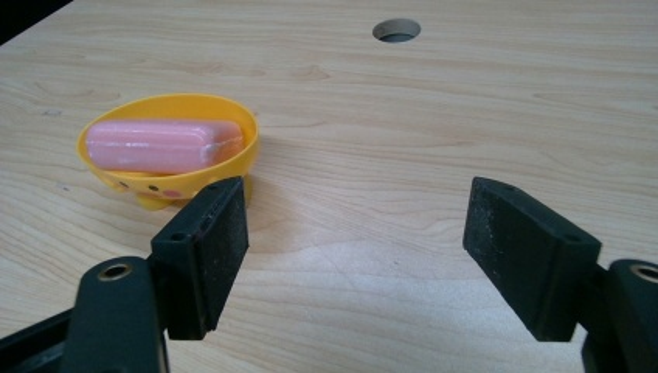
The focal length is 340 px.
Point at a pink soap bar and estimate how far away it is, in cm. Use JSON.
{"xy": [140, 145], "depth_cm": 18.8}
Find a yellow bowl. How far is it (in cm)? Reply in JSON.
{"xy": [159, 190], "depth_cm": 19.5}
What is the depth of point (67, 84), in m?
0.380
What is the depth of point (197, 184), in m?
0.191
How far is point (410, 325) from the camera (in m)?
0.174
